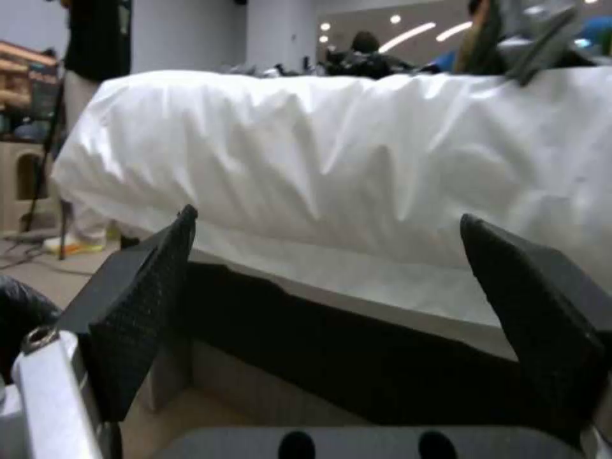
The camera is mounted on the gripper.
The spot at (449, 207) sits 12.0in from the camera.
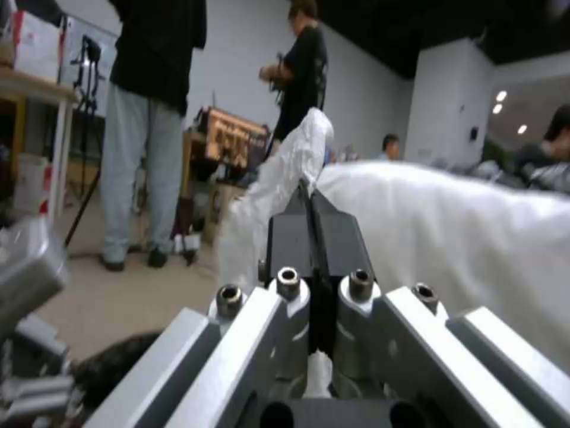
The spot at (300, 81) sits 68.6in from the camera.
